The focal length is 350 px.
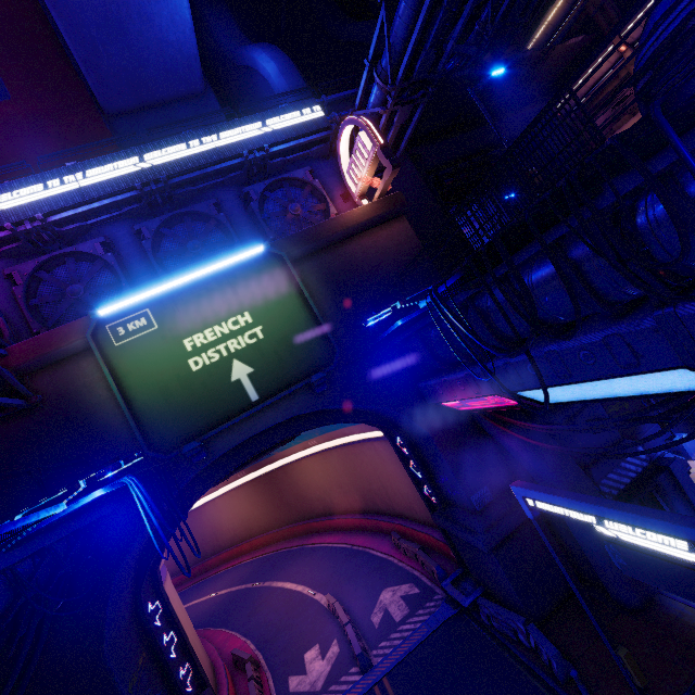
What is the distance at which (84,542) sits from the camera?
35.9 ft

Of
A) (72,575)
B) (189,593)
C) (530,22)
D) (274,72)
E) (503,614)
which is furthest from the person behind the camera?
(189,593)

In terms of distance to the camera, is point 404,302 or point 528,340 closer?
point 528,340

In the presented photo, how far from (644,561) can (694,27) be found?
8363 millimetres

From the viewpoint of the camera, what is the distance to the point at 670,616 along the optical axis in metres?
11.4

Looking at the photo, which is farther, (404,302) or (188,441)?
(188,441)

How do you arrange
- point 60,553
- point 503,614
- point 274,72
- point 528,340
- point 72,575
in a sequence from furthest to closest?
1. point 274,72
2. point 503,614
3. point 72,575
4. point 60,553
5. point 528,340

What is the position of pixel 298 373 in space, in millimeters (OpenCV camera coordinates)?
(-1918, 991, 13492)

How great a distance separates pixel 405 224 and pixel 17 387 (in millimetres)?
16249

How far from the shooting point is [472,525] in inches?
572

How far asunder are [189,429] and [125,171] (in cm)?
1168

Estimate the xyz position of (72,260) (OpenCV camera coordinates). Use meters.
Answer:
(-12.23, -3.88, 15.44)

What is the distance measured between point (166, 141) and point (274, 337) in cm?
1068

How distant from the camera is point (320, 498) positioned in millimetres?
35062

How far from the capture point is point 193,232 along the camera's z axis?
16.9 m

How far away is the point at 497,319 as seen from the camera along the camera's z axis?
30.1 feet

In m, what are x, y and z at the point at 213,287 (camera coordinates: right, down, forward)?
(-5.21, -2.34, 13.51)

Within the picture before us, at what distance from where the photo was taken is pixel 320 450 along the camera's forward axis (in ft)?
108

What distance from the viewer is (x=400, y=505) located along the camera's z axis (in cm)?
2511

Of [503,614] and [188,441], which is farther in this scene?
[503,614]

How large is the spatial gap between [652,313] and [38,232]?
69.7ft

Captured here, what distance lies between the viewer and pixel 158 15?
21000mm

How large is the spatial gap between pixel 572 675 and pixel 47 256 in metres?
24.4
